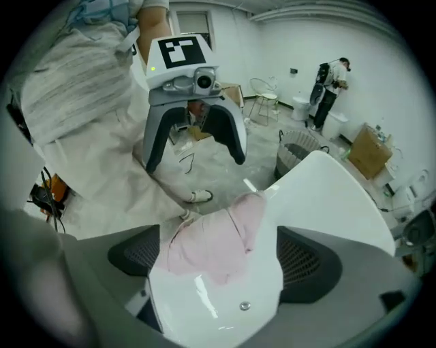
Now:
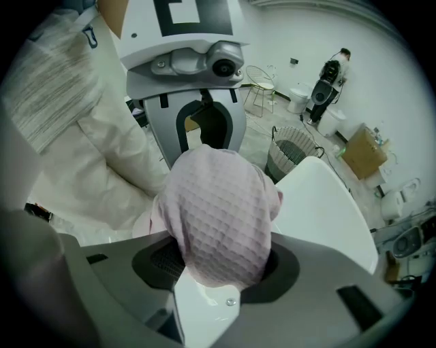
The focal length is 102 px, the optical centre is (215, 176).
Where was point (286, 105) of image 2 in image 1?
[290, 113]
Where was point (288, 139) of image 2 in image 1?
[294, 142]
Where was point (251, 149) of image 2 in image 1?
[260, 155]
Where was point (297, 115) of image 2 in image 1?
[301, 122]
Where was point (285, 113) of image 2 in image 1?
[289, 121]
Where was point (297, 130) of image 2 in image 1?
[302, 133]
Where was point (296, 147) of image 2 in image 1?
[303, 149]
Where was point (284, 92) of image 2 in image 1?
[287, 101]
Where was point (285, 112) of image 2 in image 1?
[289, 120]
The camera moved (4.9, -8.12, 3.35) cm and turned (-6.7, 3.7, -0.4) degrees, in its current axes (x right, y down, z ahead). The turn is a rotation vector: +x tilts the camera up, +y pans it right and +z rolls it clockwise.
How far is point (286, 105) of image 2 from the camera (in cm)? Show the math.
Same point in image 1: (290, 113)
Lens distortion: too large to triangulate
Estimated depth ≈ 184.3 cm
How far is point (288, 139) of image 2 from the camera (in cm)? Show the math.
Same point in image 1: (294, 142)
Lens distortion: too large to triangulate
Estimated depth ≈ 80.5 cm
